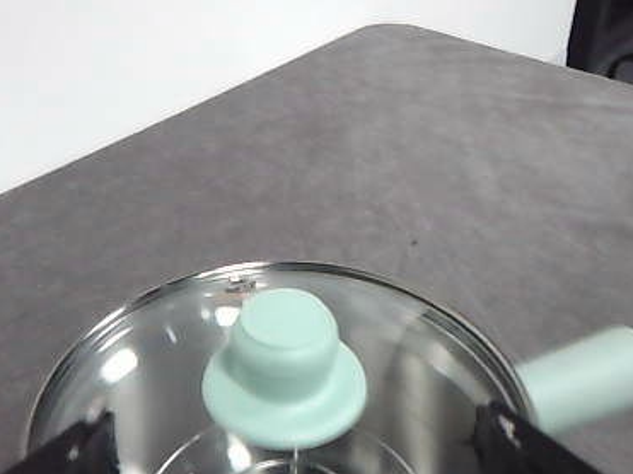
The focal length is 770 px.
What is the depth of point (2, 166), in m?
0.621
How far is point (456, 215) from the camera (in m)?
0.600
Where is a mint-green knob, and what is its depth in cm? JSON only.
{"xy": [285, 387], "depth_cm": 21.8}
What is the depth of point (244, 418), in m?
0.223
